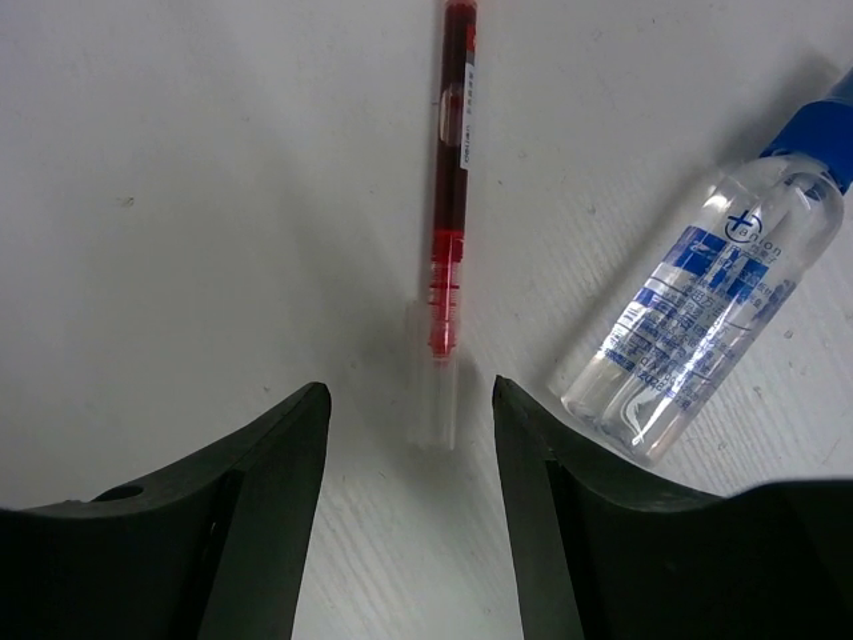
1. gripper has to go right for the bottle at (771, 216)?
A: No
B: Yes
B
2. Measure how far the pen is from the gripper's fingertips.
1.8 centimeters
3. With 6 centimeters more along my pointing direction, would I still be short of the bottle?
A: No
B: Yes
A
